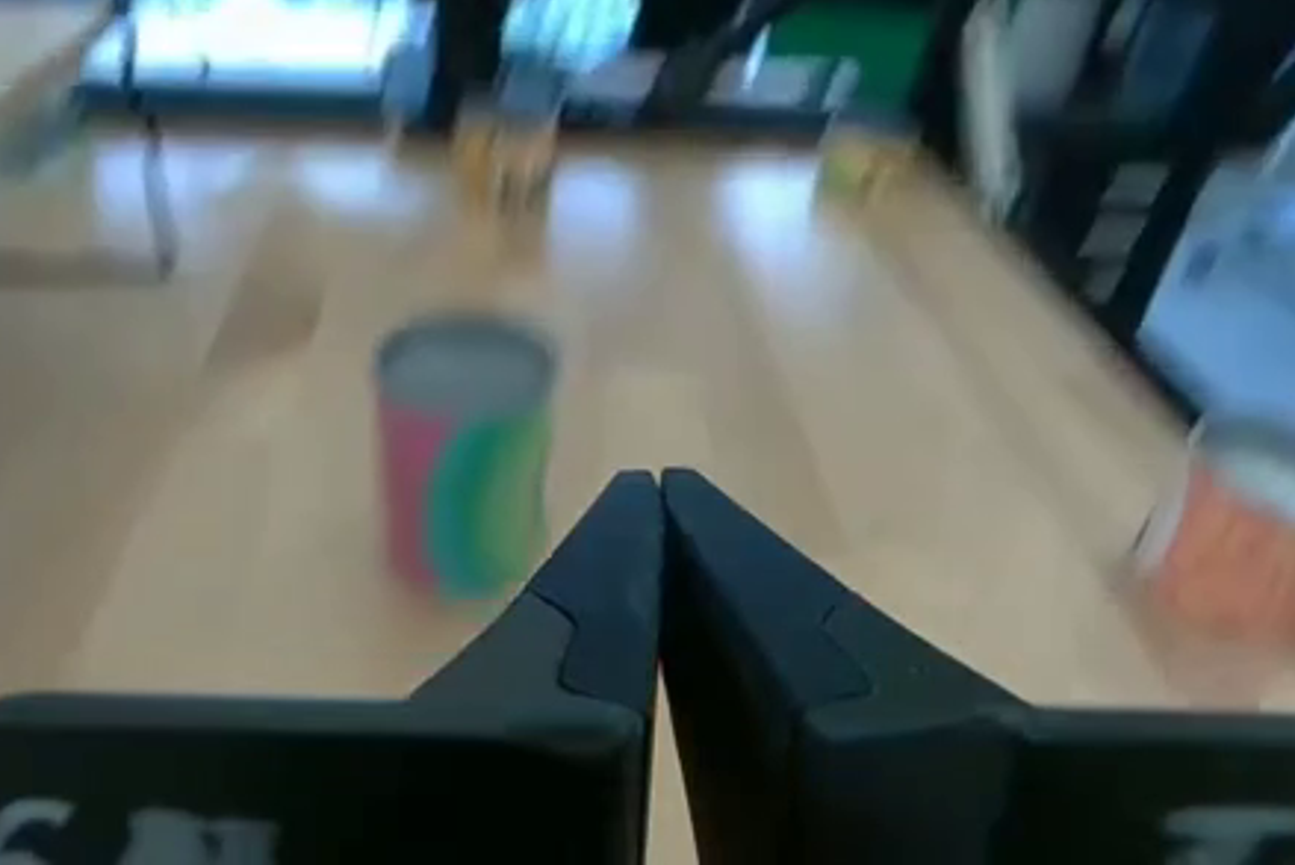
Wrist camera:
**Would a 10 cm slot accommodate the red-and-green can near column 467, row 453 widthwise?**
yes

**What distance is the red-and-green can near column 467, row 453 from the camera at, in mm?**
312 mm

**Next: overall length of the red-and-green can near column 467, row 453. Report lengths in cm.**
10.4 cm

